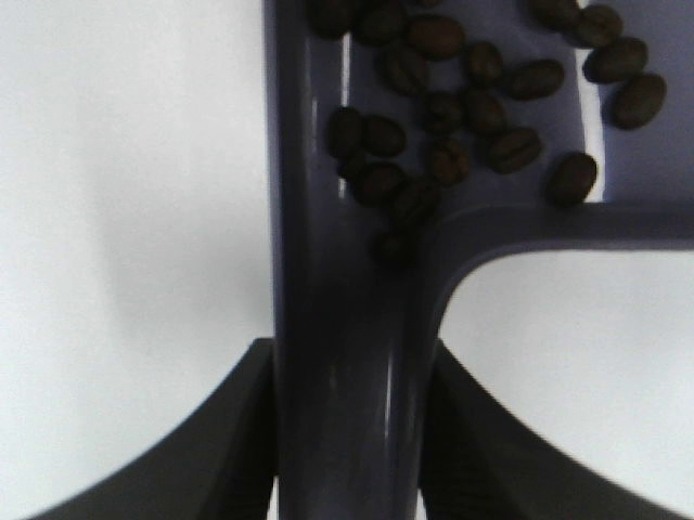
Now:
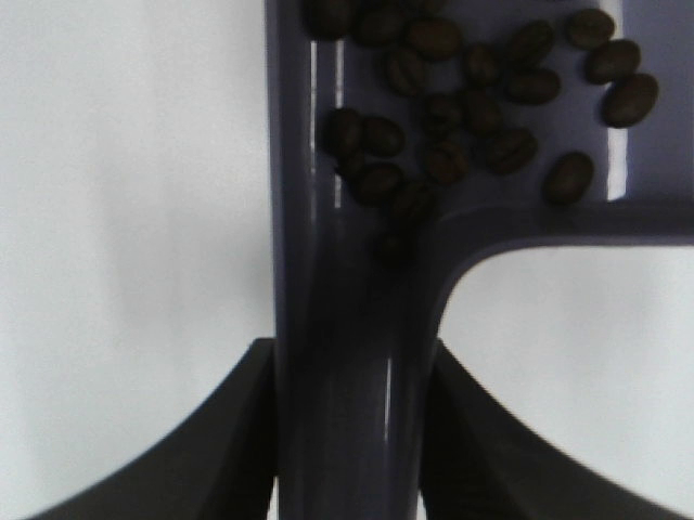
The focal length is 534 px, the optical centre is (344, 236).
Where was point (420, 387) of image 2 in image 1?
on the gripper
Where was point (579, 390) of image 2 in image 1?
[670, 408]
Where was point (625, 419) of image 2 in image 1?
out of view
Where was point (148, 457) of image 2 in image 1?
on the gripper
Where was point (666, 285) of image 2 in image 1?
out of view
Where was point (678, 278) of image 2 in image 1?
out of view
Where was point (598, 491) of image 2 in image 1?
on the gripper
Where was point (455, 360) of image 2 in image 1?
on the gripper
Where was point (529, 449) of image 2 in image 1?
on the gripper
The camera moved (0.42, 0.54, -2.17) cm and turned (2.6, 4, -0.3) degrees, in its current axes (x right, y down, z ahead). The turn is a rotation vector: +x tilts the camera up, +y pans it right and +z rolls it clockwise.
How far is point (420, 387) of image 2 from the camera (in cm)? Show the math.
Match in image 1: it moves with the camera, so can't triangulate
Depth ≈ 11.1 cm
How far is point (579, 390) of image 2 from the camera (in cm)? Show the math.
Match in image 1: (670, 408)
Lens distortion: small
With the camera's turn undone = (670, 408) rotated by (-2.6, -4, 0.3) degrees = (624, 429)
Disparity in x = 624 - 579 = 45 px
Pixels from centre = 624 - 344 = 280 px
Depth = (focal length × move right - pixels from centre × move ahead) / disparity = (534 × 0.42 - 280 × (-2.17)) / 45 = (224.28 - (-607.6)) / 45 = 831.88 / 45 = 18.5 cm
